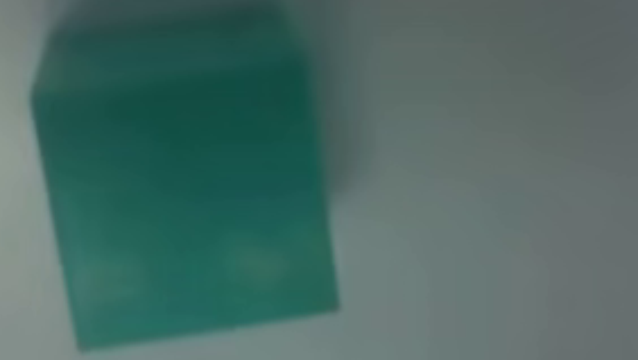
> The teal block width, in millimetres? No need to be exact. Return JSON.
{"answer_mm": 39}
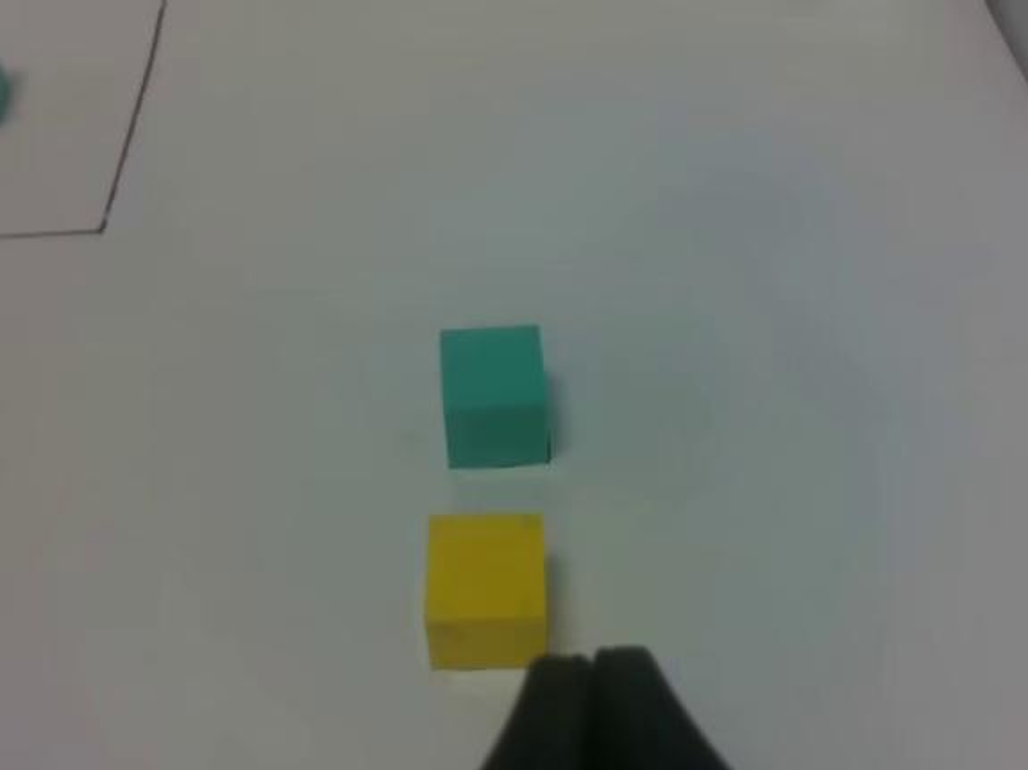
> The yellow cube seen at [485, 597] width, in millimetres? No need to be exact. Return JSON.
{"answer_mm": 40}
